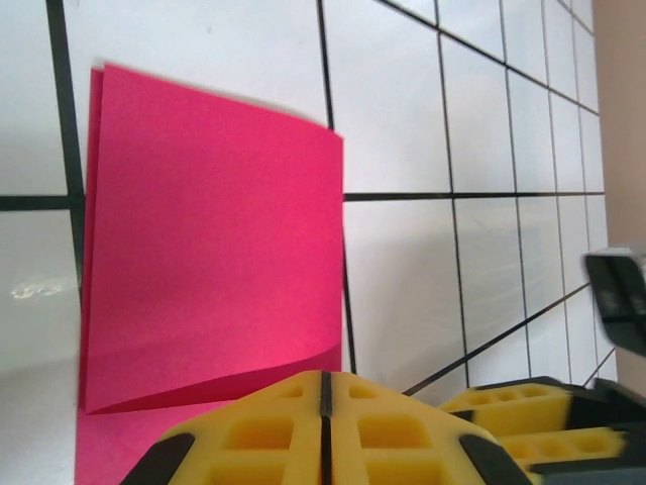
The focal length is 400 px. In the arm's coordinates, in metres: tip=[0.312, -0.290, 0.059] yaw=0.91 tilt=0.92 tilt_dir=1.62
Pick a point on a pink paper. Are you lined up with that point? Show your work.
Pink paper: at (212, 302)
Where the gripper would land, going straight down: (214, 358)
Gap right in the picture ~ -0.001 m
Gap up in the picture ~ 0.018 m
Picture right, in the arm's axes = (cos(yaw), sin(yaw)) = (cos(0.91), sin(0.91)) = (0.614, 0.790)
Picture up, in the arm's axes = (-sin(yaw), cos(yaw)) = (-0.790, 0.614)
Move = gap right * picture right + gap up * picture up = -0.001 * (0.614, 0.790) + 0.018 * (-0.790, 0.614) = (-0.015, 0.010) m
Target = tip + move = (0.312, -0.290) + (-0.015, 0.010) = (0.297, -0.280) m
Length of the move = sqrt((-0.015)**2 + 0.010**2) = 0.018 m
Lined up (within 0.02 m)? 0.018 < 0.02, so yes
